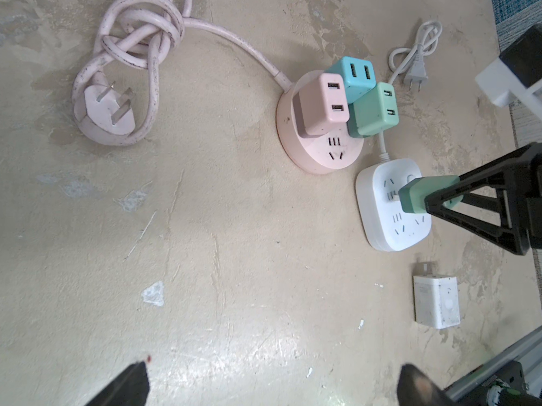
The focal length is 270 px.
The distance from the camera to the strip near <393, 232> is 31 cm.
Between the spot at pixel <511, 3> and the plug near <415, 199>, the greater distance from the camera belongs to the spot at pixel <511, 3>.
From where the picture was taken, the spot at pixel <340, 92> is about 23 cm away.
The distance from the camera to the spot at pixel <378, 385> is 32 cm.
